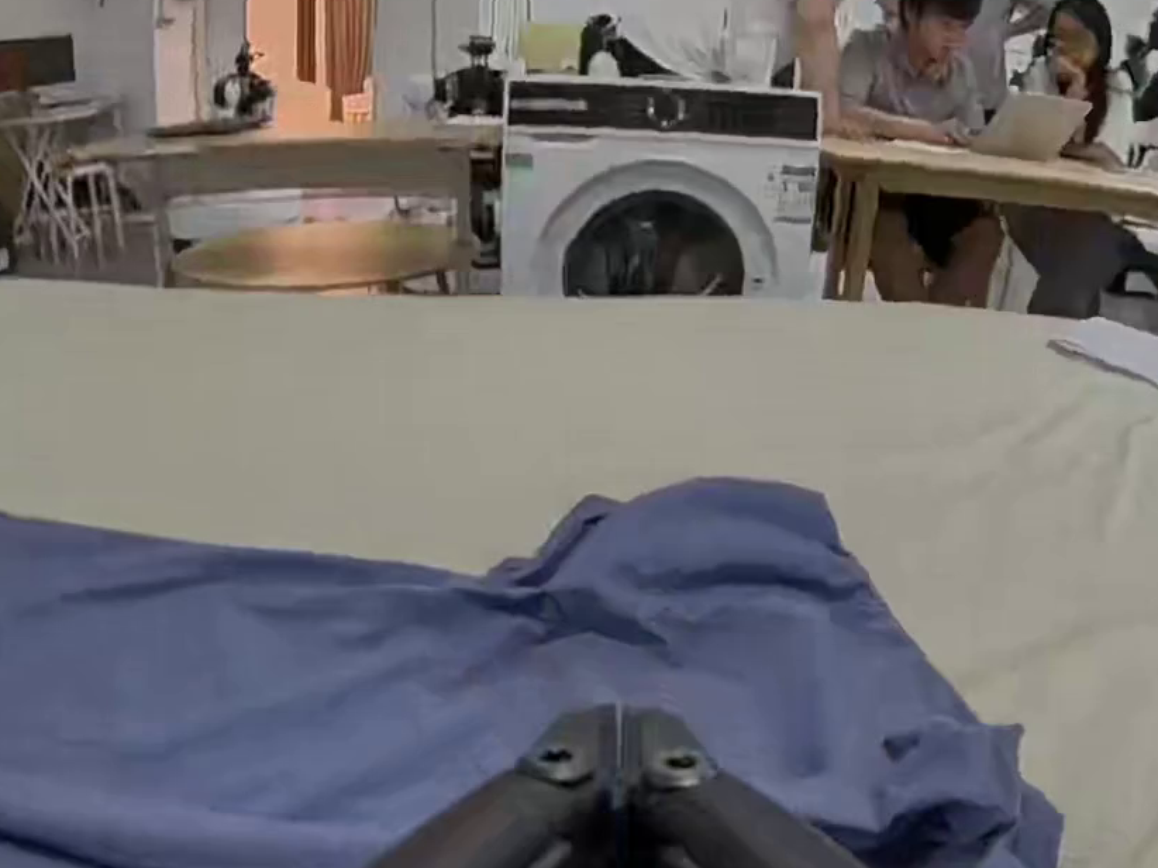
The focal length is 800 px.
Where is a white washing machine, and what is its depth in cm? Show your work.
Location: (638, 185)
Opposite edges: (502, 185), (816, 187)
Size in the image = √((816 - 502)² + (187 - 185)²) = 314 px
Actual size ≈ 57.9 cm
Depth = focal length × actual size / size in the image = 800 × 57.9 / 314 = 147.5 cm
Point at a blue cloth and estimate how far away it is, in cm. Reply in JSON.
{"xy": [10, 748], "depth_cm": 25.9}
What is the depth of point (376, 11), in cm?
576.0
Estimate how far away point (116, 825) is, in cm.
23.8
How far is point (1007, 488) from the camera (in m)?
0.549
